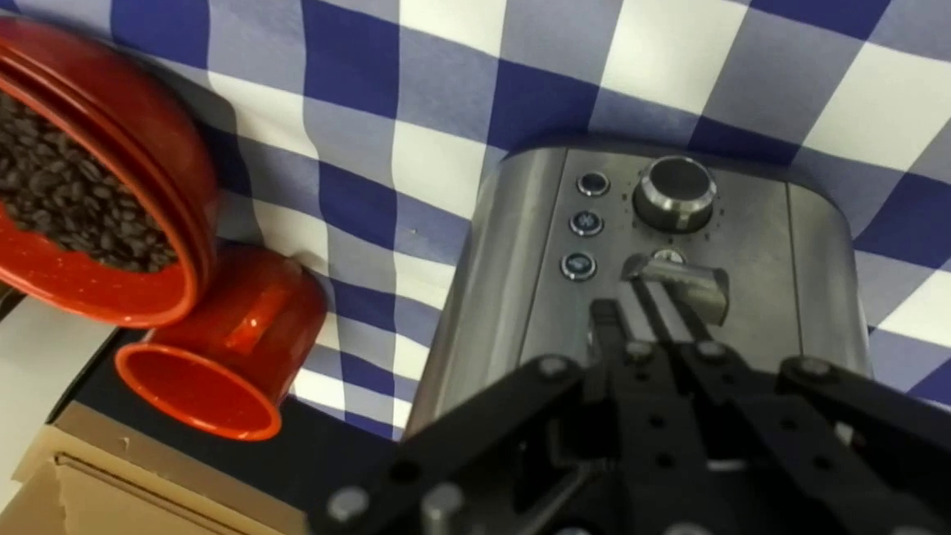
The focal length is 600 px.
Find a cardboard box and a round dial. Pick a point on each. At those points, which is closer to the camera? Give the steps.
Cardboard box: at (123, 494), depth: about 76.3 cm
Round dial: at (677, 191), depth: about 20.7 cm
Depths: 20.7 < 76.3
Closer: round dial
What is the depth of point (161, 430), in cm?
75.2
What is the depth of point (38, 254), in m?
0.331
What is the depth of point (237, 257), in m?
0.351
